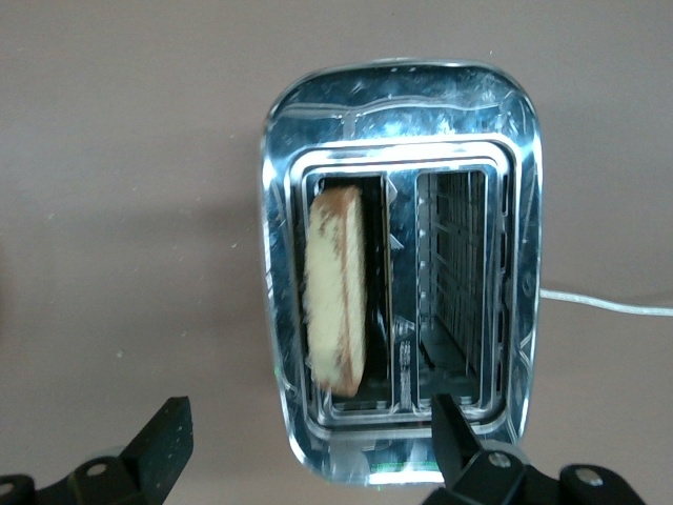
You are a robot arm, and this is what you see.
To pick up the toaster at (399, 101), how wide is it across? Give it in centimeters. roughly 15.1 cm
how far the toaster at (399, 101) from the toast at (338, 316)
Give it in centimeters. roughly 11.0 cm
What's the overall length of the toaster at (399, 101)? Give it in centimeters. roughly 24.1 cm
